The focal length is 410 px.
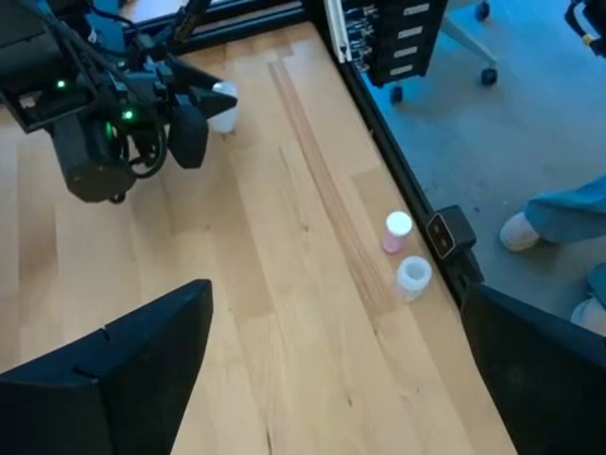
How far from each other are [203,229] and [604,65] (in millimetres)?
1916

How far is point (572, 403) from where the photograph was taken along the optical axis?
68 mm

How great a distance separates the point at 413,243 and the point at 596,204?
854mm

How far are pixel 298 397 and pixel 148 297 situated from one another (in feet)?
0.668

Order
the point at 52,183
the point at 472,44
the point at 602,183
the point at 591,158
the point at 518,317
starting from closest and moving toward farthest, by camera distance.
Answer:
the point at 518,317 < the point at 52,183 < the point at 602,183 < the point at 591,158 < the point at 472,44

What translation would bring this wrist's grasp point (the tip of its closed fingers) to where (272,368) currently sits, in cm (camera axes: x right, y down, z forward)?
(-4.2, 12.8, 31.7)

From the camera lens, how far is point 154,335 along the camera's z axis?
0.075 m

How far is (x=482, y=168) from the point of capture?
1.474 m

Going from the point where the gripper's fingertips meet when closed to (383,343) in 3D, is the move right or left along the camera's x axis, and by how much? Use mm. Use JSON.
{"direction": "right", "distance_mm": 75}

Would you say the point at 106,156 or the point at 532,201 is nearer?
the point at 106,156

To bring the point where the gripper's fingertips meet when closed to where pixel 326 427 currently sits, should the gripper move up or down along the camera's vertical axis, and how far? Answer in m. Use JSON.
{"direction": "down", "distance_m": 0.177}

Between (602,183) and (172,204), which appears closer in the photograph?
(172,204)

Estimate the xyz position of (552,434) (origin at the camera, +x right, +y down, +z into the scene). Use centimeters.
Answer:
(4.5, 3.7, 7.3)

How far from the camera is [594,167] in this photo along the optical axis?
4.779ft

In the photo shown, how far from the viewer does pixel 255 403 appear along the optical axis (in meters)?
0.412

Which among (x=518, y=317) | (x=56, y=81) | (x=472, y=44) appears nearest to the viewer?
(x=518, y=317)

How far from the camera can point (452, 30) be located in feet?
5.440

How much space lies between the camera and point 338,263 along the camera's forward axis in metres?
0.475

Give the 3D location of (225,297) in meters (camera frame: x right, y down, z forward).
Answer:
(-0.088, 0.080, 0.463)

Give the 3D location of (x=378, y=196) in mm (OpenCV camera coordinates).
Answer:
(94, -39, 513)

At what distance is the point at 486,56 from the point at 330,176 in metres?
1.438

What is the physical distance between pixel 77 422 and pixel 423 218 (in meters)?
0.472

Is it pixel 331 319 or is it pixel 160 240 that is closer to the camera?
pixel 331 319

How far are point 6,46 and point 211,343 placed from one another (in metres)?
0.327

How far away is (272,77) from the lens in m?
0.610

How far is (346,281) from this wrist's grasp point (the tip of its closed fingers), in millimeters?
360

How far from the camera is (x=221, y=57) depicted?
2.078 ft
